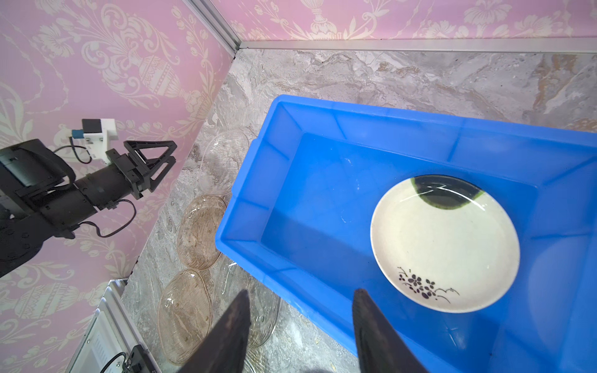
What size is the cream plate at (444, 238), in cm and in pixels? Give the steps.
True span ~ 14.8 cm
Edges: (416, 301), (474, 185)
Span in pixels = sqrt((474 - 416)**2 + (301 - 185)**2) = 130 px
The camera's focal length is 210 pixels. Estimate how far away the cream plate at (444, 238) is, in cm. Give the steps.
Distance = focal length * true span / span in pixels = 210 * 14.8 / 130 = 23.9 cm
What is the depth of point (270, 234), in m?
0.38
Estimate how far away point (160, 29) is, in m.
0.50
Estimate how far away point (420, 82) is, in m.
0.34
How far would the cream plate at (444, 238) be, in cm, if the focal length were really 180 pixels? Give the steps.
Distance = focal length * true span / span in pixels = 180 * 14.8 / 130 = 20.5 cm
